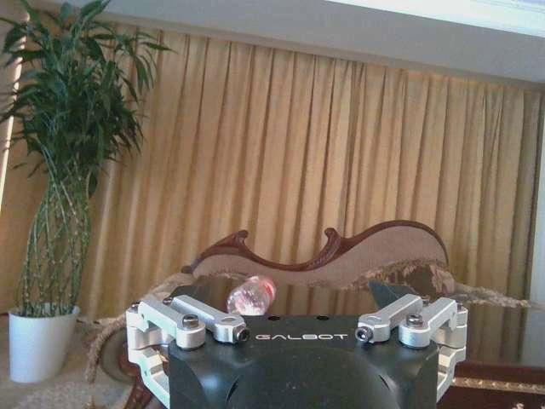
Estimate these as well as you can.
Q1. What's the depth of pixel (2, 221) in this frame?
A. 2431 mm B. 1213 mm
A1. A

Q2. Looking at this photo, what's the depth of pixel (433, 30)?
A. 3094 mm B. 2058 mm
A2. B

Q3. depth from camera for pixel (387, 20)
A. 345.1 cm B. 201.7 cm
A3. B

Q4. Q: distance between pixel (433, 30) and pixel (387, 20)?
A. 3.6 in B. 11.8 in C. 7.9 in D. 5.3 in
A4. B

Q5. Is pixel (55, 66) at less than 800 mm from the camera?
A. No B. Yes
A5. A

